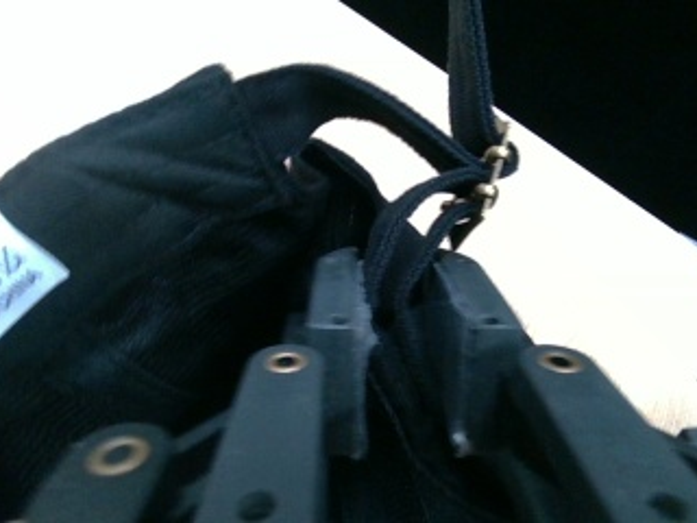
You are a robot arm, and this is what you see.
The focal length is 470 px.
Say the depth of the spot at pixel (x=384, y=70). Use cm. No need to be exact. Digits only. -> 31
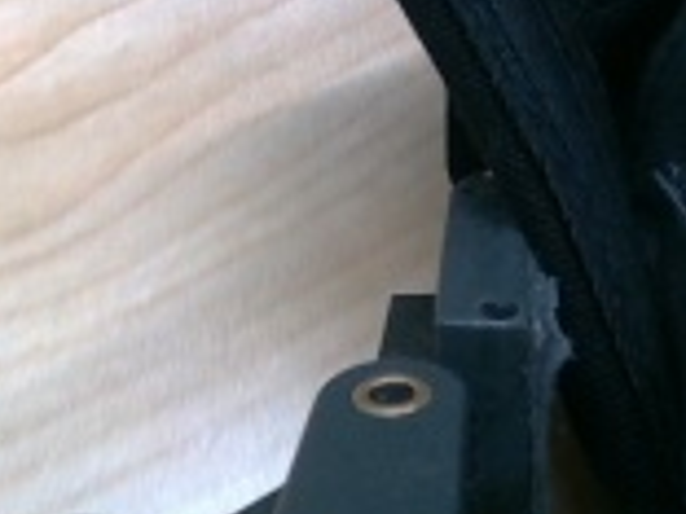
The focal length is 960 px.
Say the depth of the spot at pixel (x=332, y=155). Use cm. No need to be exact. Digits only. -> 14
